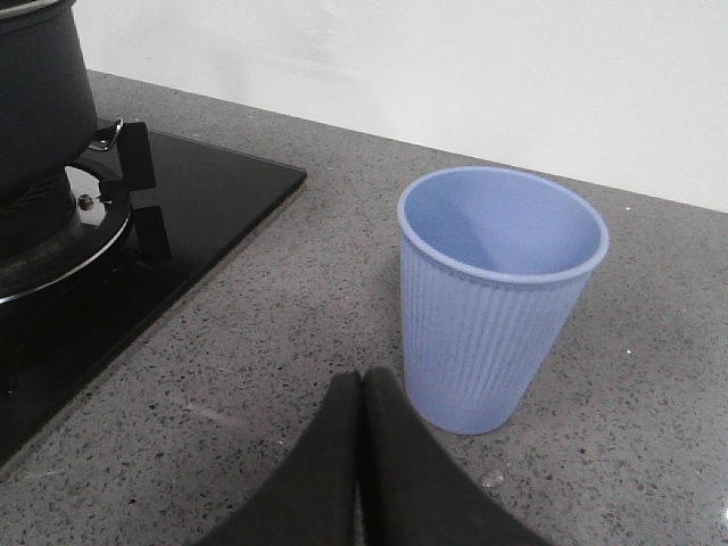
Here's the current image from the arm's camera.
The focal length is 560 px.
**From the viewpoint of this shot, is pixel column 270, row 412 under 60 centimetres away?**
Yes

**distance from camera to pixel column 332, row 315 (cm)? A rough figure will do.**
~33 centimetres

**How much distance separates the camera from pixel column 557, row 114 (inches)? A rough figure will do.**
~18 inches

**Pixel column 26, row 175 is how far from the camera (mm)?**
~299 millimetres

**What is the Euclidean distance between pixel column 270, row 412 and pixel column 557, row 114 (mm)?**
~333 millimetres

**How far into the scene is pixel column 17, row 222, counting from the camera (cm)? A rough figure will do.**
~33 centimetres

